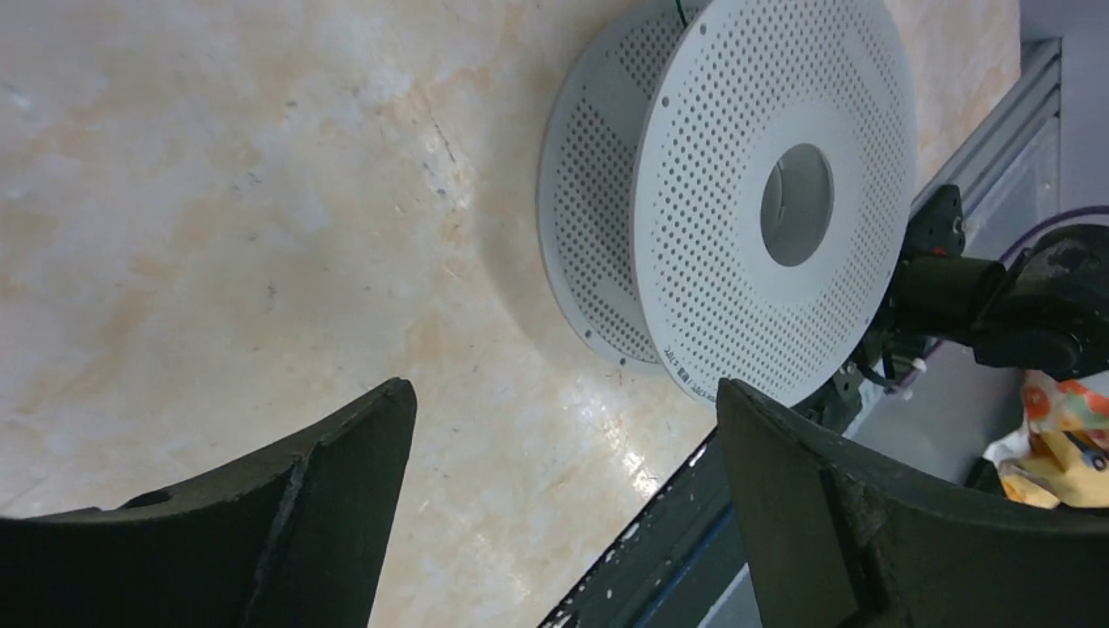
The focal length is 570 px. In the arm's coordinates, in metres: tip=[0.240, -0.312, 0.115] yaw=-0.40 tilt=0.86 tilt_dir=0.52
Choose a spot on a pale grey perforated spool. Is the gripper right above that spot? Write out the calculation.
Pale grey perforated spool: pixel (780, 136)
Spot straight below the gripper: (419, 315)
Gap right in the picture ≈ 0.131 m
Gap up in the picture ≈ 0.073 m
Picture right, in the arm's axes = (cos(yaw), sin(yaw)) = (cos(-0.40), sin(-0.40)) = (0.921, -0.389)
Picture up, in the arm's axes = (-sin(yaw), cos(yaw)) = (0.389, 0.921)
Move = gap right × picture right + gap up × picture up = 0.131 × (0.921, -0.389) + 0.073 × (0.389, 0.921) = (0.149, 0.016) m
New position = tip + move = (0.240, -0.312) + (0.149, 0.016) = (0.389, -0.296) m
Distance to move = √(0.149² + 0.016²) = 0.150 m
Lined up (within 0.02 m)? 0.150 ≥ 0.02, so no
